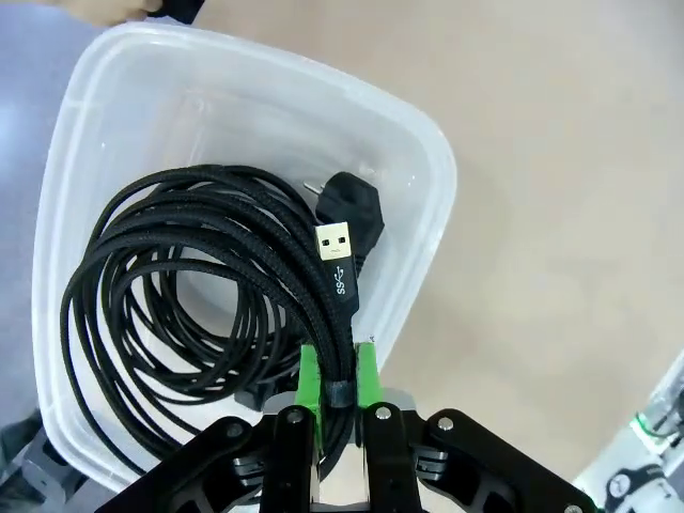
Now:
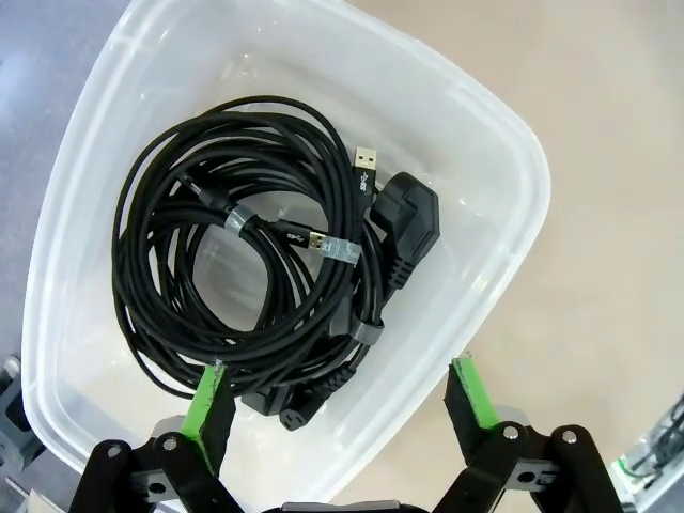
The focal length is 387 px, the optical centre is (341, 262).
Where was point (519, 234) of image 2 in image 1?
[436, 215]
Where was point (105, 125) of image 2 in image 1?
[75, 176]
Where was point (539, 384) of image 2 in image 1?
[525, 355]
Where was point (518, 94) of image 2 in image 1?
[452, 77]
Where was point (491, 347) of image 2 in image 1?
[467, 325]
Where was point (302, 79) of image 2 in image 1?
[244, 102]
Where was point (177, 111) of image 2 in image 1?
[141, 150]
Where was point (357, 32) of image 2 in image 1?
[257, 62]
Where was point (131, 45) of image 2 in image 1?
[83, 106]
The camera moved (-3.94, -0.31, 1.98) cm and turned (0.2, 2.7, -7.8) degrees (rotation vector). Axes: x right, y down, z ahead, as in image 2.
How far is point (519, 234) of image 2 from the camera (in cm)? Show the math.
In image 1: (436, 215)
Lens distortion: too large to triangulate
Depth ≈ 15.5 cm
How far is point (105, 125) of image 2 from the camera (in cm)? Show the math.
In image 1: (75, 176)
Lens distortion: too large to triangulate
Depth ≈ 16.2 cm
